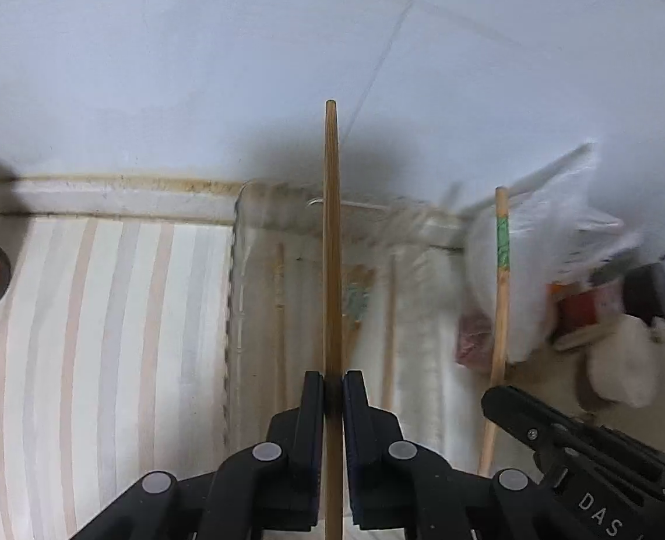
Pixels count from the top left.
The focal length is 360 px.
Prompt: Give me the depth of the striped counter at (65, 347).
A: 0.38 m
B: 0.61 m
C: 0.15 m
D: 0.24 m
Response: D

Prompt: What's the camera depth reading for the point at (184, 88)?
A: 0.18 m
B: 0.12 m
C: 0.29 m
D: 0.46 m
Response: A

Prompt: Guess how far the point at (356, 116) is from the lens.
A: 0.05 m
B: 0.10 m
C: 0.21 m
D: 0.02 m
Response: C

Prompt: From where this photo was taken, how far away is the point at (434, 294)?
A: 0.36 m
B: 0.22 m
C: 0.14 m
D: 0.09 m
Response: A

